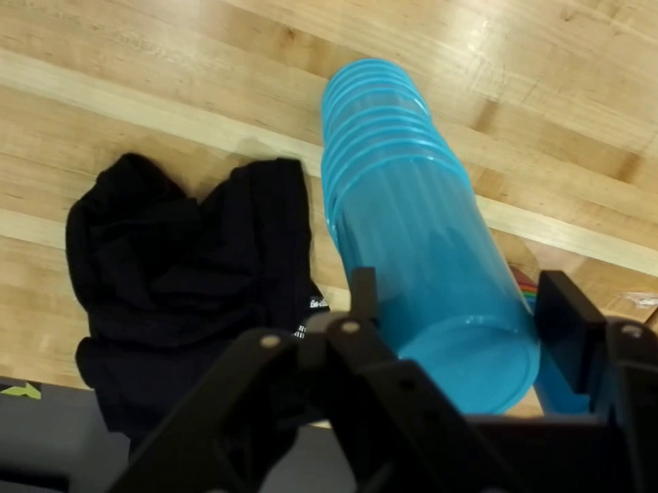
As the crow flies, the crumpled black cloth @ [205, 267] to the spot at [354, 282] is 239 mm.
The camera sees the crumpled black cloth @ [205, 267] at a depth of 368 mm.
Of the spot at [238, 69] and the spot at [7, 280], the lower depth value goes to the spot at [238, 69].
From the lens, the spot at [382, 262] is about 168 mm away.
